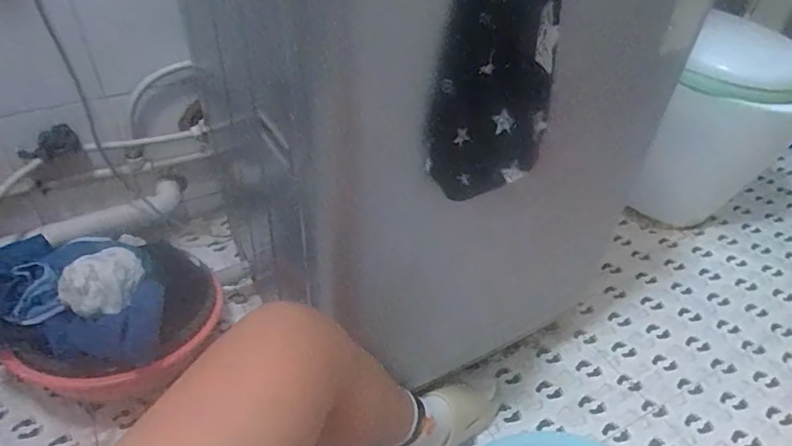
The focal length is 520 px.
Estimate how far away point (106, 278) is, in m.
0.80
